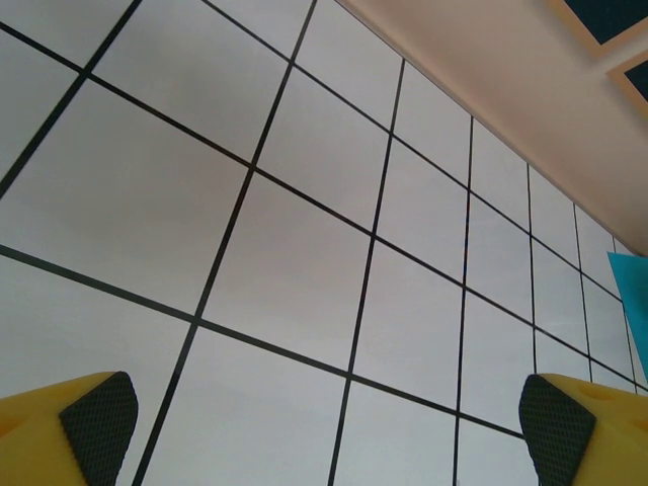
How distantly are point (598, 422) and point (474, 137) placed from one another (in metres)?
0.388

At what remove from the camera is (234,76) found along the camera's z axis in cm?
26.2

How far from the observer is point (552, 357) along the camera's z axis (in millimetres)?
375

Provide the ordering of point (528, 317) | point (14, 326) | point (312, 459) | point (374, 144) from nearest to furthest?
point (14, 326) < point (312, 459) < point (374, 144) < point (528, 317)

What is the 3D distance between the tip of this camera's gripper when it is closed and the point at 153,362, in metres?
0.124

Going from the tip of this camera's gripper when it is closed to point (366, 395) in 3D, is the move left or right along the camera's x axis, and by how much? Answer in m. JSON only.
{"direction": "right", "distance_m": 0.026}

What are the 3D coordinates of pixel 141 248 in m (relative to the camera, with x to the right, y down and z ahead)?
(-0.090, 0.002, 0.198)

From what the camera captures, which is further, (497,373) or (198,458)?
(497,373)

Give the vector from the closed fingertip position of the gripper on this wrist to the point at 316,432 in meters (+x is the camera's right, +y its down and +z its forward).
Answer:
(-0.005, 0.070, 0.128)

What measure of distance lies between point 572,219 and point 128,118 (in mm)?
498

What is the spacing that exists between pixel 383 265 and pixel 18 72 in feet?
0.766

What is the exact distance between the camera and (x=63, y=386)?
8.2cm

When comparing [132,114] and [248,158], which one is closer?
[132,114]

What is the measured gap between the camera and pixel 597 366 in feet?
1.380

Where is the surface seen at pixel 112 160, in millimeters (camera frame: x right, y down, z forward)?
(-107, -43, 203)

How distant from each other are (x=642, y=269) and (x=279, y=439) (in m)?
0.598

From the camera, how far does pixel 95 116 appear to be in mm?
204

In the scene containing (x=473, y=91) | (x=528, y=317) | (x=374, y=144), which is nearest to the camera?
(x=374, y=144)

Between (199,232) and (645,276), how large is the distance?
2.064 feet

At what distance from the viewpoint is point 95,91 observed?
208mm

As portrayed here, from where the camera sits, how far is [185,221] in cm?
21.5

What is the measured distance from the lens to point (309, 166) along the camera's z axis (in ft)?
0.904

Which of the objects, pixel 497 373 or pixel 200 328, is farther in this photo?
pixel 497 373

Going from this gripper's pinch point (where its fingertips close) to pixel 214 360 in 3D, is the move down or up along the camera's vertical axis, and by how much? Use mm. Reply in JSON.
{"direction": "down", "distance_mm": 24}

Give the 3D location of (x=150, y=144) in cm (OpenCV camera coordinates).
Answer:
(-9.3, -5.5, 21.6)

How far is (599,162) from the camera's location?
48.3 centimetres

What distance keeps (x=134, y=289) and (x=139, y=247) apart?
21 millimetres
